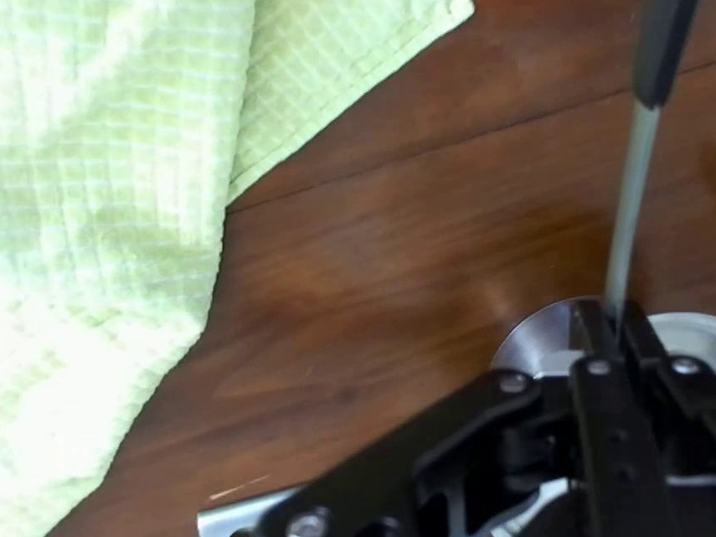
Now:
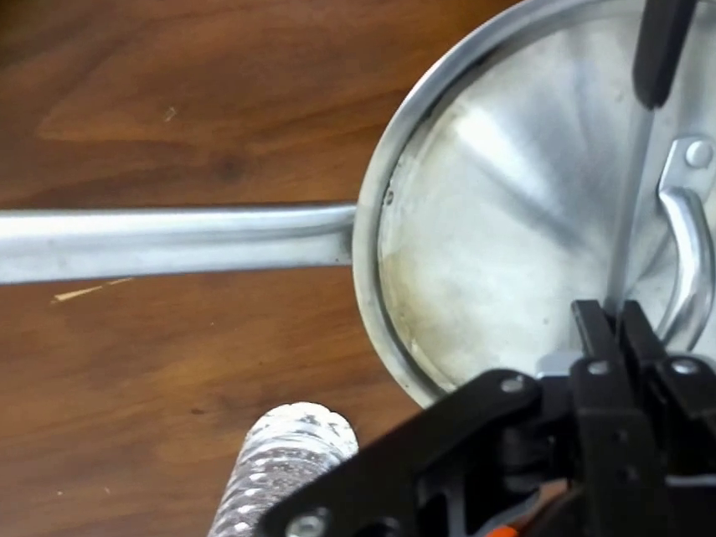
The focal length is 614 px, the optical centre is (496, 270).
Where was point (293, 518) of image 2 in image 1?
on the gripper
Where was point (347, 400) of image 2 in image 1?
out of view
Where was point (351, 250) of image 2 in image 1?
hidden
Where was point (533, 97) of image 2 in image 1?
hidden
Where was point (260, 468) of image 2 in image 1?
out of view
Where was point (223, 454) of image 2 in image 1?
out of view
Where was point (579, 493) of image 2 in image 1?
on the gripper
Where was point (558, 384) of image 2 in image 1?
on the gripper
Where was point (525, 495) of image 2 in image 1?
on the gripper
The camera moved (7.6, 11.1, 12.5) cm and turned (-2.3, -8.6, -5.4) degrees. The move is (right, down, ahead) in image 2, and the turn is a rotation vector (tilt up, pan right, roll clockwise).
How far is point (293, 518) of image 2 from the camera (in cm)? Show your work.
Same point in image 1: it moves with the camera, so can't triangulate
Estimated depth ≈ 8.6 cm
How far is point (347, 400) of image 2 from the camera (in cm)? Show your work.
Same point in image 1: out of view, so can't triangulate
Estimated depth ≈ 36.0 cm
